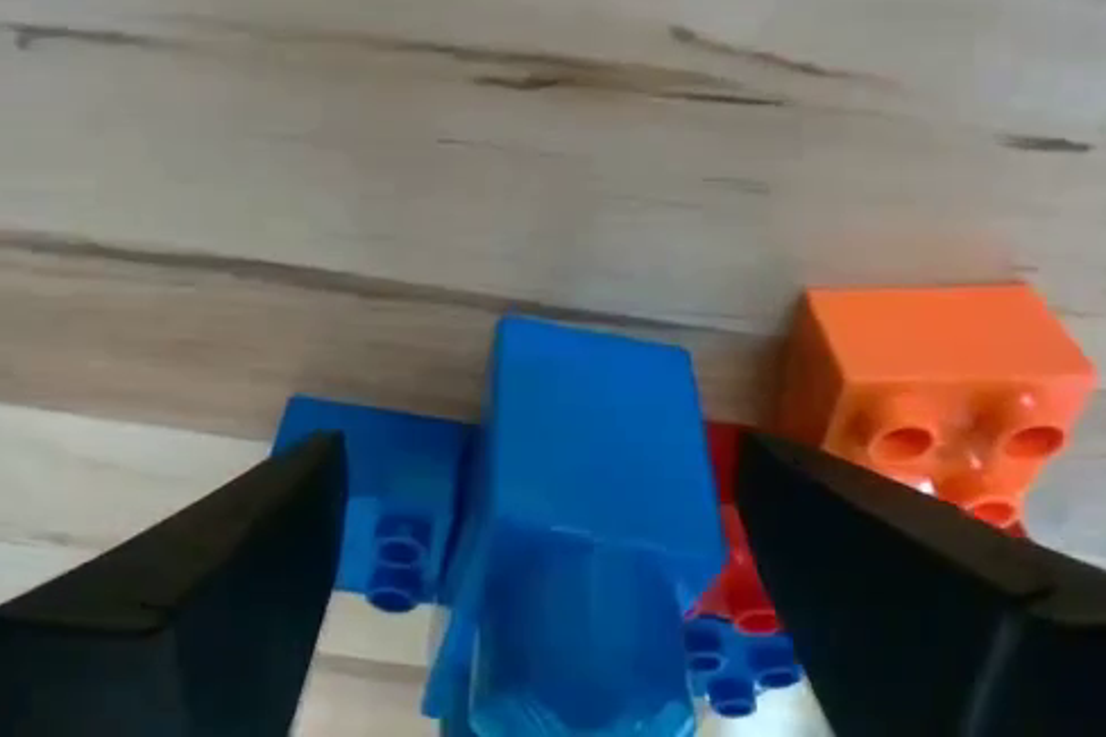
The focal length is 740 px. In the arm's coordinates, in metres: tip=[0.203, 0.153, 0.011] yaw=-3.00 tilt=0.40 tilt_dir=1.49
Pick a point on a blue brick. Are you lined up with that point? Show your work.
Blue brick: pixel (585, 486)
Going straight down, the gripper lands at: (551, 456)
Gap right in the image ≈ 0.003 m
Gap up in the image ≈ 0.009 m, ignoring height (the point only appears below the landing spot because of the viewpoint)
Image right, in the arm's axes = (cos(yaw), sin(yaw)) = (cos(-3.00), sin(-3.00)) = (-0.990, -0.141)
Image up, in the arm's axes = (-sin(yaw), cos(yaw)) = (0.141, -0.990)
Move = gap right × image right + gap up × image up = 0.003 × (-0.990, -0.141) + 0.009 × (0.141, -0.990) = (-0.002, -0.009) m
Target = tip + move = (0.203, 0.153) + (-0.002, -0.009) = (0.201, 0.144) m
Distance to move = √((-0.002)² + (-0.009)²) = 0.009 m
Lined up (within 0.02 m)? 0.009 < 0.02, so yes
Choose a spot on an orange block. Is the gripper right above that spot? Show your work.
Orange block: pixel (939, 402)
Going straight down, the gripper lands at: (551, 456)
Gap right in the image ≈ 0.051 m
Gap up in the image ≈ 0.013 m
Image right, in the arm's axes = (cos(yaw), sin(yaw)) = (cos(-3.00), sin(-3.00)) = (-0.990, -0.141)
Image up, in the arm's axes = (-sin(yaw), cos(yaw)) = (0.141, -0.990)
Move = gap right × image right + gap up × image up = 0.051 × (-0.990, -0.141) + 0.013 × (0.141, -0.990) = (-0.049, -0.020) m
Target = tip + move = (0.203, 0.153) + (-0.049, -0.020) = (0.154, 0.133) m
Distance to move = √((-0.049)² + (-0.020)²) = 0.053 m
Lined up (within 0.02 m)? 0.053 ≥ 0.02, so no
